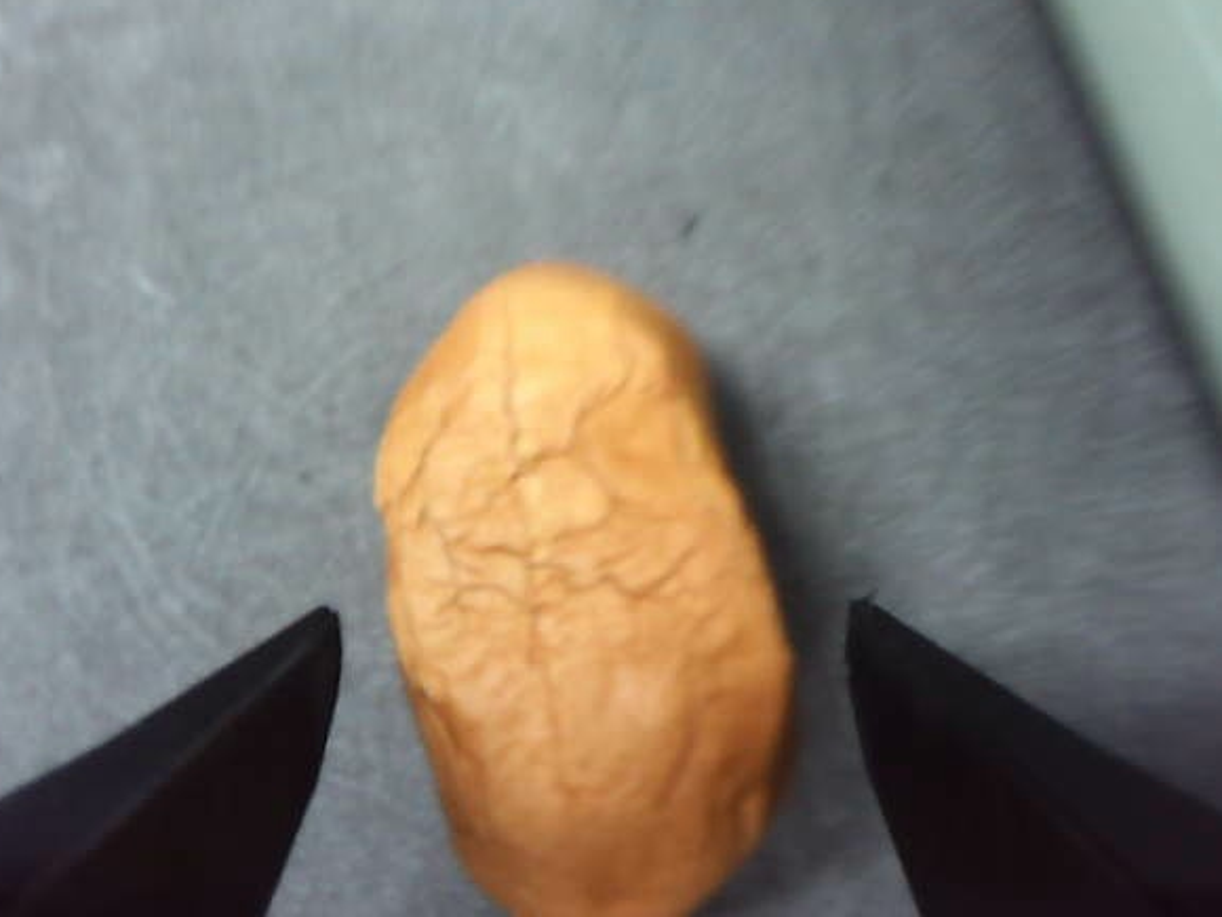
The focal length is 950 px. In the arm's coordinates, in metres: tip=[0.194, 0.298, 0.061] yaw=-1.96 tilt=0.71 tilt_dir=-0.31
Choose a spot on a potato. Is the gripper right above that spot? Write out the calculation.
Potato: pixel (576, 603)
Spot straight below the gripper: (599, 636)
Error right in the picture ~ -0.003 m
Error up in the picture ~ 0.002 m
Picture right, in the arm's axes = (cos(yaw), sin(yaw)) = (cos(-1.96), sin(-1.96)) = (-0.379, -0.925)
Picture up, in the arm's axes = (-sin(yaw), cos(yaw)) = (0.925, -0.379)
Move = error right * picture right + error up * picture up = -0.003 * (-0.379, -0.925) + 0.002 * (0.925, -0.379) = (0.003, 0.002) m
Goal = tip + move = (0.194, 0.298) + (0.003, 0.002) = (0.197, 0.300) m
Distance to move = sqrt(0.003**2 + 0.002**2) = 0.004 m
Lined up (within 0.02 m)? 0.004 < 0.02, so yes
